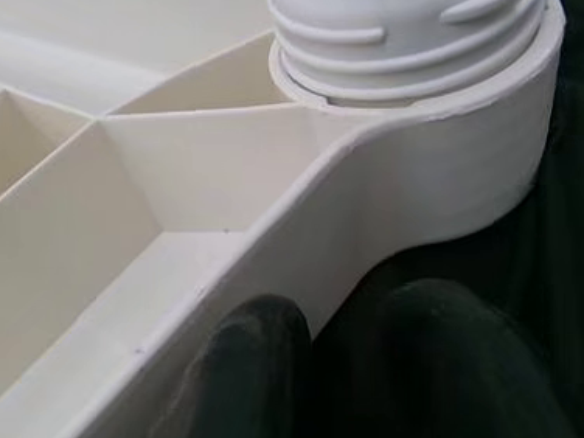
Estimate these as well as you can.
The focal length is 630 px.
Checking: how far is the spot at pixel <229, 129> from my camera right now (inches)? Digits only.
5
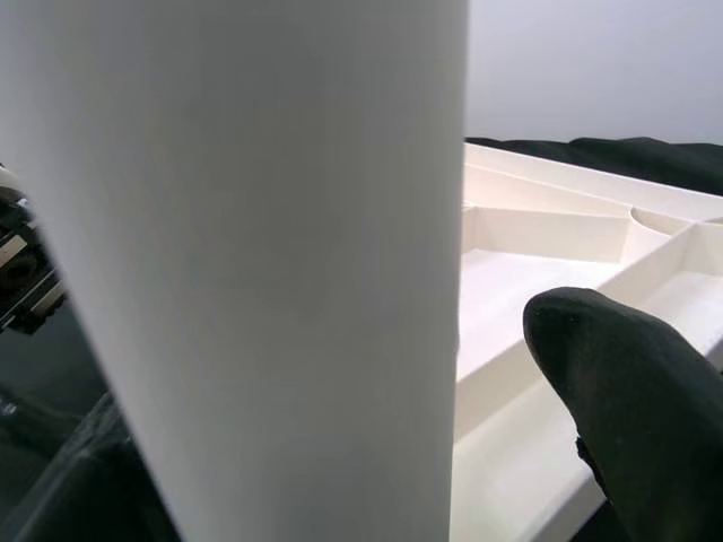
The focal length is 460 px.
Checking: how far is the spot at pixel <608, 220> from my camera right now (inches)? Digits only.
10
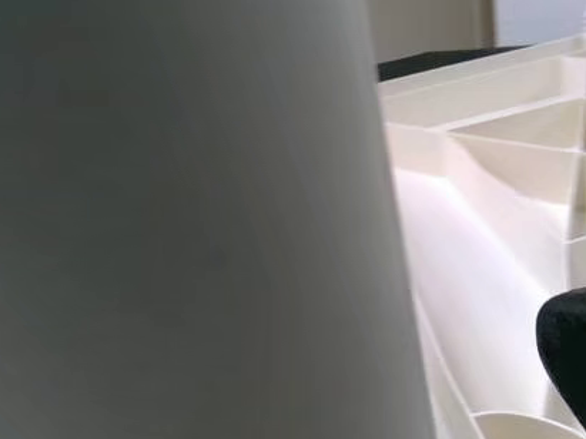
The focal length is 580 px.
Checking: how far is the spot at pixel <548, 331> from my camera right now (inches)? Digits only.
4
